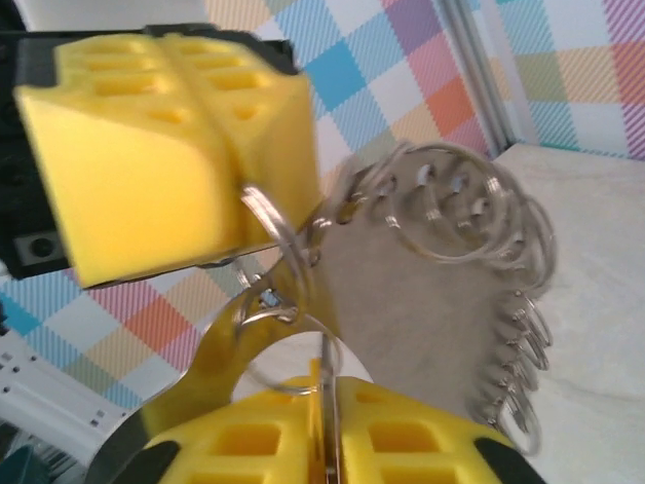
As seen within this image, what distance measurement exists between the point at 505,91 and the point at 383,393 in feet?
2.701

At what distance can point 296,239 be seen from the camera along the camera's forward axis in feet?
0.221

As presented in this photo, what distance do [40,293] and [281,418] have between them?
0.744 metres

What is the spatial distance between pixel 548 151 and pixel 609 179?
148mm

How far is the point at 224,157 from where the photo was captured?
0.053 metres

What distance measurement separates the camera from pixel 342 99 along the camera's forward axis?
0.716 meters

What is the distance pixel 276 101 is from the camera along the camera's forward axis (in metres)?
0.069

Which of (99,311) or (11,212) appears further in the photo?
(99,311)

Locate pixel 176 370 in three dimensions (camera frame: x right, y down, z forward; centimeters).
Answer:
(-28.7, 25.2, 78.4)

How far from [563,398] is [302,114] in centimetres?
44.1

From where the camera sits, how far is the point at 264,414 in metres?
0.073

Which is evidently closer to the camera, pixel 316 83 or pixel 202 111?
pixel 202 111

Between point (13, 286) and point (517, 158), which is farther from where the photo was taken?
point (517, 158)

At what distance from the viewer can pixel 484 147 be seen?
2.797 ft

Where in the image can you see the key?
(216,368)

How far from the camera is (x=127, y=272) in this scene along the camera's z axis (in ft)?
0.211

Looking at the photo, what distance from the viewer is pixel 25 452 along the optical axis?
770mm

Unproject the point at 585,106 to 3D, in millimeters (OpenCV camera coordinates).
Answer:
(413, -213, 632)
